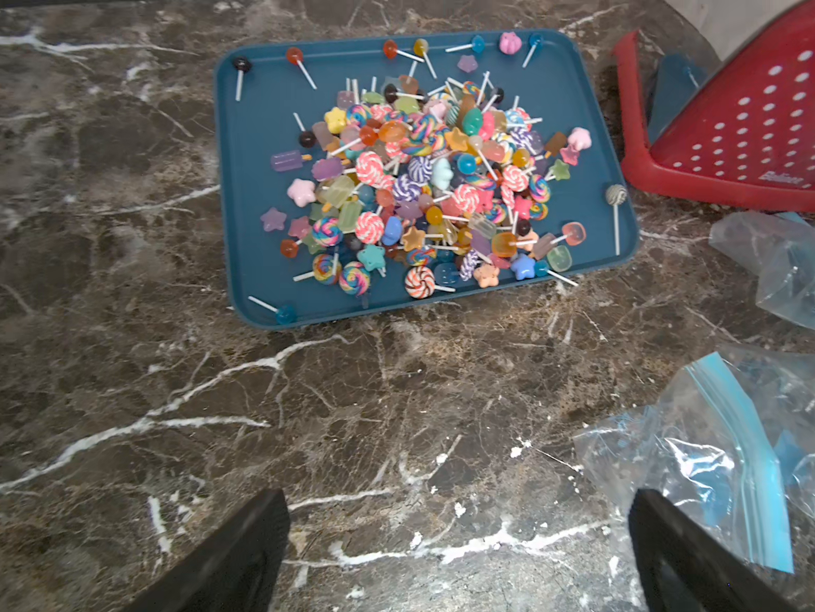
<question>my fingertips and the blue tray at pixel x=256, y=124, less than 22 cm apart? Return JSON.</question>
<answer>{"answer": false}</answer>
